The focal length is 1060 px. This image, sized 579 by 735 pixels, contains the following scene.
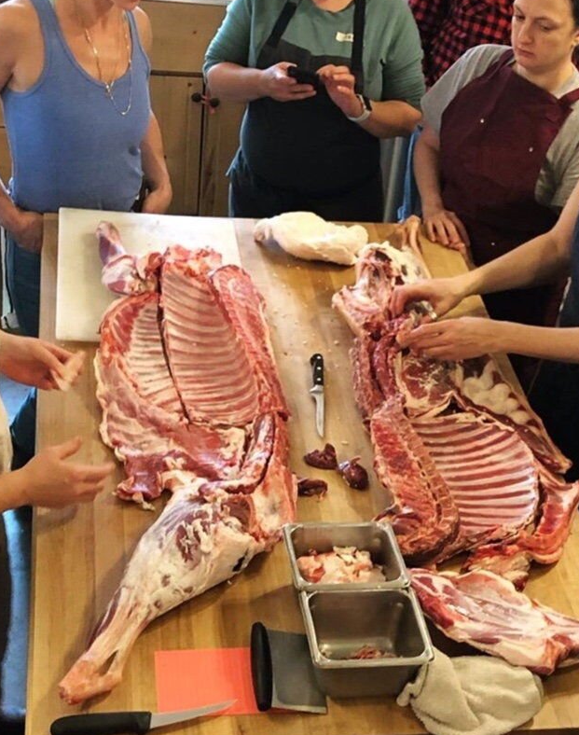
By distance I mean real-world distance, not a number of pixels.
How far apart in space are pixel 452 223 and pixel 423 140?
1.06 ft

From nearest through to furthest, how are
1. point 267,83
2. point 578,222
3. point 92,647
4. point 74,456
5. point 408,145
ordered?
point 92,647 → point 74,456 → point 578,222 → point 267,83 → point 408,145

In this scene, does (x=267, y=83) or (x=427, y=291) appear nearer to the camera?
(x=427, y=291)

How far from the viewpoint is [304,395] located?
2.21m

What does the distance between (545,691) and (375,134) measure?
187 centimetres

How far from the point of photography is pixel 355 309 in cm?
245

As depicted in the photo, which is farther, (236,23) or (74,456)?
(236,23)

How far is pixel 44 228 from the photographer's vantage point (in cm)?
267

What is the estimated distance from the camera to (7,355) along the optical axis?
2038 millimetres

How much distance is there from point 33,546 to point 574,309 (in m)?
1.35

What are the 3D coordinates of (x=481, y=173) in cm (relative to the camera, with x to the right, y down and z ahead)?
(51, -51, 284)

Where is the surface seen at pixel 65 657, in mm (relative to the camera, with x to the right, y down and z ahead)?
(-334, 432, 1566)

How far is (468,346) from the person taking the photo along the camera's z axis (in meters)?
2.23

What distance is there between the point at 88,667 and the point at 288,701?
0.96ft

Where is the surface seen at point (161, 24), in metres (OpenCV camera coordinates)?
(-0.49, -1.32, 4.19)

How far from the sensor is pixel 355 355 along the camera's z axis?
7.62 ft

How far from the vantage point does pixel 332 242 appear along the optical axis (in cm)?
265

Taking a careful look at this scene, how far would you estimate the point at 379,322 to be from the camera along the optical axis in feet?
7.80

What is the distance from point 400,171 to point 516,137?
1514mm

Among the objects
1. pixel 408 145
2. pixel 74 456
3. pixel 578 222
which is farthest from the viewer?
pixel 408 145

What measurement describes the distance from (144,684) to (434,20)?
2681 mm

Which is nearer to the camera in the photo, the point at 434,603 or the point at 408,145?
the point at 434,603

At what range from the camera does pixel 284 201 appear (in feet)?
10.5
